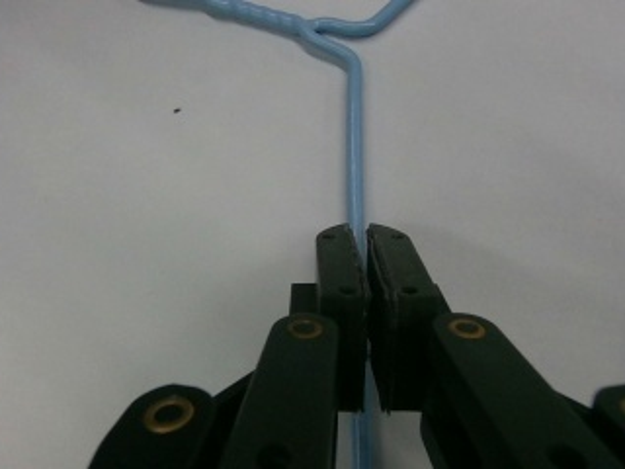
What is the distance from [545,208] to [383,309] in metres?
0.064

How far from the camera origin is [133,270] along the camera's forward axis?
12.0 cm

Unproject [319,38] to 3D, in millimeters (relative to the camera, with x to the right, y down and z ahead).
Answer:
(2, -61, 130)

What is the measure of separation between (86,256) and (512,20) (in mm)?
143

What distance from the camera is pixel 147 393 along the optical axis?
0.185 ft

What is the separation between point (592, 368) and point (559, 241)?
3.1 centimetres

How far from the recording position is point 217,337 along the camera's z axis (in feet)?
0.367

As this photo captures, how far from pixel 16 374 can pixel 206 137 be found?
0.273 feet

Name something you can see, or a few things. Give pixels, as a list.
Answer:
- hanger [356, 147]

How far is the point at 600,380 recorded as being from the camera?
0.098 metres

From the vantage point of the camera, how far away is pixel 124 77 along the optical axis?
0.448 feet

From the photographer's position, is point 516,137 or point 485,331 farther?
point 516,137

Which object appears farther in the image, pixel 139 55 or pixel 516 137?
pixel 139 55

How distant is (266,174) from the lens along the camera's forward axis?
122 mm

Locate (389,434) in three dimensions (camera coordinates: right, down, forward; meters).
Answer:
(0.018, 0.046, 0.096)

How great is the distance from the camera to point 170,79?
0.440ft

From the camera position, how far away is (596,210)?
10.8 centimetres

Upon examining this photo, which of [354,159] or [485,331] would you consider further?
[354,159]
